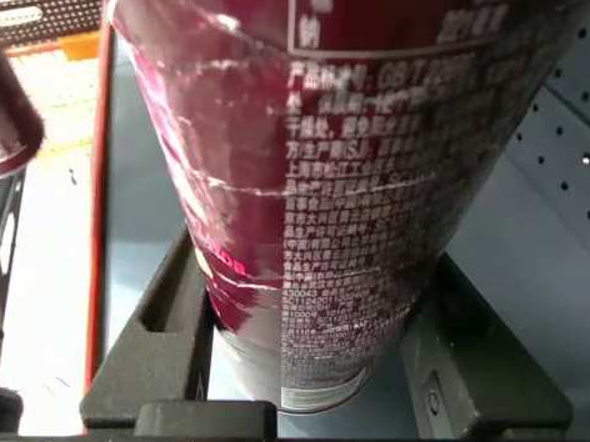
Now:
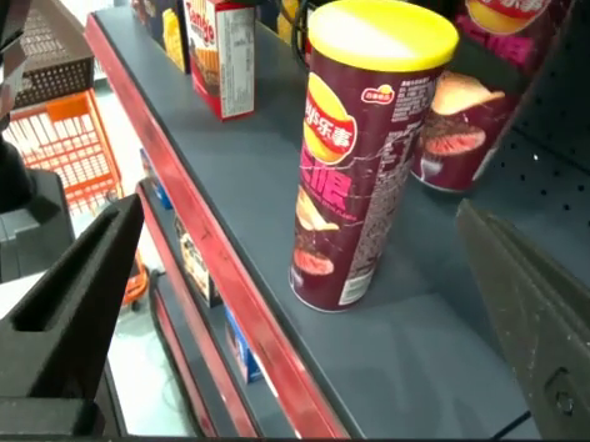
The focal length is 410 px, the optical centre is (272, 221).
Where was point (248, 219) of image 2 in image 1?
[143, 263]
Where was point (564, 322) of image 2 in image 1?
on the gripper
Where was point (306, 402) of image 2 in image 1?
out of view
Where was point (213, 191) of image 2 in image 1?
[119, 205]
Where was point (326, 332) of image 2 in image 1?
out of view
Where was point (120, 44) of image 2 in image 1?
out of view
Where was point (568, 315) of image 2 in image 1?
on the gripper
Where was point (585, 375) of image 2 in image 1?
on the gripper
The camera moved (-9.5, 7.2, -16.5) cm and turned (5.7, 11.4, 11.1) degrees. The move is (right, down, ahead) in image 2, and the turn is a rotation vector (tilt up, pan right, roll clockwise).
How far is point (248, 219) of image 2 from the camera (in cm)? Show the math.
Match in image 1: (143, 263)
Lens distortion: small
With the camera's turn undone = (143, 263) rotated by (-5.7, -11.4, -11.1) degrees = (59, 346)
Parallax in x = 59 - 248 = -189 px
Pixels from centre = 59 - 272 = -213 px
Depth = (focal length * move right - pixels from centre * move ahead) / parallax = (410 * (-9.5) - (-213) * (-16.5)) / (-189) = (-3895 - 3514.5) / (-189) = -7409.5 / (-189) = 39.2 cm
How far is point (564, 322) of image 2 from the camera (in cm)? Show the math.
Match in image 1: it moves with the camera, so can't triangulate
Depth ≈ 7.7 cm
